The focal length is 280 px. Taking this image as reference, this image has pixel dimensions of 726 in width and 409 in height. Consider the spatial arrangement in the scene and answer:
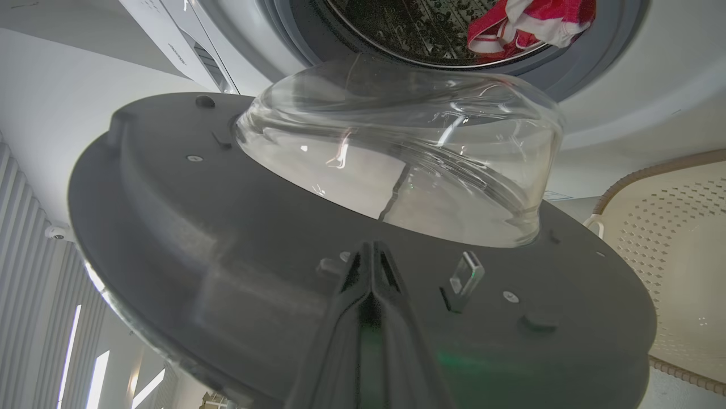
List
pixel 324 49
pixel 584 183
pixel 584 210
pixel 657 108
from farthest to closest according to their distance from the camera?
pixel 584 210
pixel 584 183
pixel 324 49
pixel 657 108

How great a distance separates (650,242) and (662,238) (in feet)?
0.063

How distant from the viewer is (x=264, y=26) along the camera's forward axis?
0.991 ft

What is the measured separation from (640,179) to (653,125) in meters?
0.120

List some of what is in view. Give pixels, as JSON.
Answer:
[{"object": "latch hook", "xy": [466, 278]}]

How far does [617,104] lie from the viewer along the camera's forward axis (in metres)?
0.273

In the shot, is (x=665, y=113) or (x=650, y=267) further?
(x=650, y=267)

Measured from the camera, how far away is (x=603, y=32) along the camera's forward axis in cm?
24.1

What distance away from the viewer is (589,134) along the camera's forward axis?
0.335 metres

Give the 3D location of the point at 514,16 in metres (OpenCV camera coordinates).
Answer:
(0.175, -0.219, 0.311)

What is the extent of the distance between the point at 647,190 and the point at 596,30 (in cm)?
24.1

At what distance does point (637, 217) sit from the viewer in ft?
1.257

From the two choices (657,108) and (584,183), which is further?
(584,183)

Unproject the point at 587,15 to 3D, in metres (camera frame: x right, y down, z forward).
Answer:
(0.224, -0.189, 0.262)

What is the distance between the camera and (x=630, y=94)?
0.254m

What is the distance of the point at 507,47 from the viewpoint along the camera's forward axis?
36.7cm

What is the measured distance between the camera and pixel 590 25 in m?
0.261

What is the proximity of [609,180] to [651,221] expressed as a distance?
3.18 inches
